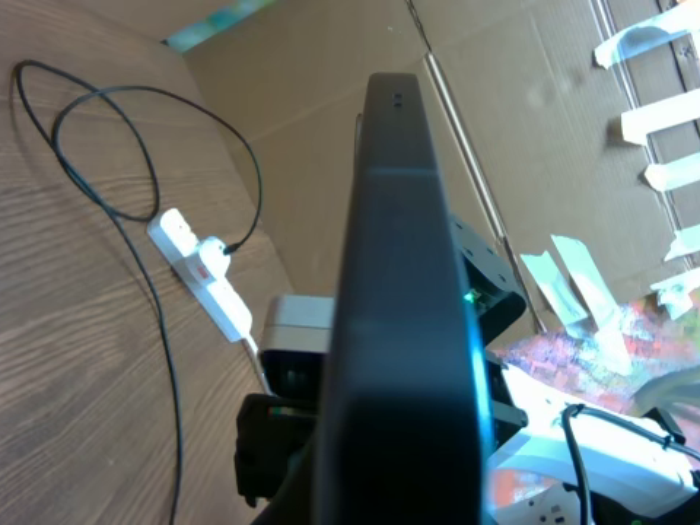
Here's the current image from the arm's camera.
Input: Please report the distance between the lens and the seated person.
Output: Seated person not visible
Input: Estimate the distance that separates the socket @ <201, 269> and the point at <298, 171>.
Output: 415 mm
